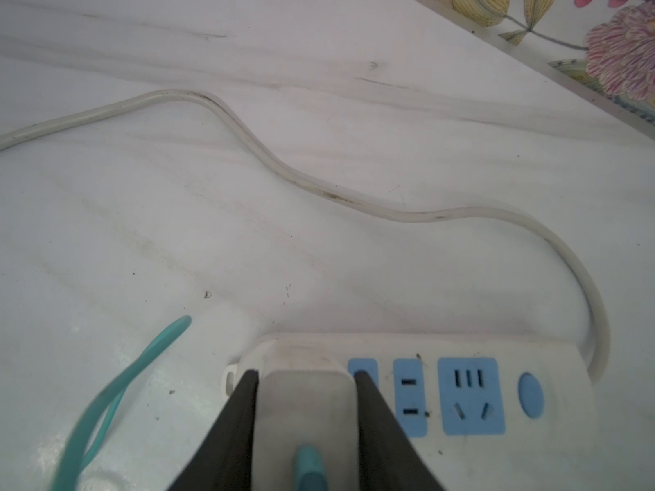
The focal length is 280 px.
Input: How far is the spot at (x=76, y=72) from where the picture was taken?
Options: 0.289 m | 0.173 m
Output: 0.173 m
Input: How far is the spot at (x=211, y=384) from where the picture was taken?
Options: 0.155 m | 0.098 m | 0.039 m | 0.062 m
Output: 0.155 m
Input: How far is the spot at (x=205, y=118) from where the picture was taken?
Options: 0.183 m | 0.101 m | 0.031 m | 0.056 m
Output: 0.183 m
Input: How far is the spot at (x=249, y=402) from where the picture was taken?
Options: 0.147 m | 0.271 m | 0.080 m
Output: 0.080 m
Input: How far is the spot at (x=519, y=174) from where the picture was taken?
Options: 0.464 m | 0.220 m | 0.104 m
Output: 0.220 m
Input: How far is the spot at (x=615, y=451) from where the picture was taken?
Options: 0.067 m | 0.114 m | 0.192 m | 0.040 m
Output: 0.192 m
